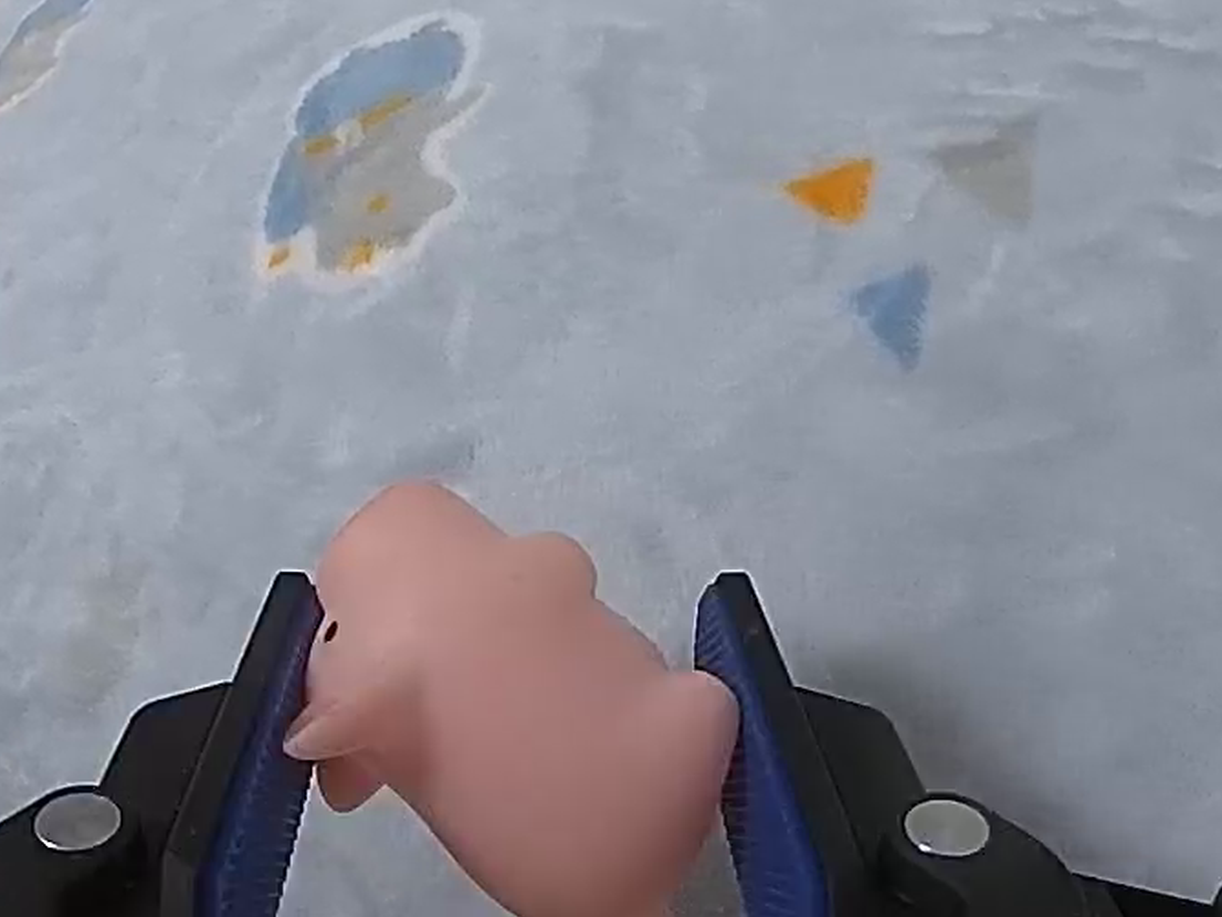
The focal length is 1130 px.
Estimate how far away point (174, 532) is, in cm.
19.6
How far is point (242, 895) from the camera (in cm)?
7.7
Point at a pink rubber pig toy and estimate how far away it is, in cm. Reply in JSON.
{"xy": [477, 678], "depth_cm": 9.5}
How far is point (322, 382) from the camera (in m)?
0.205
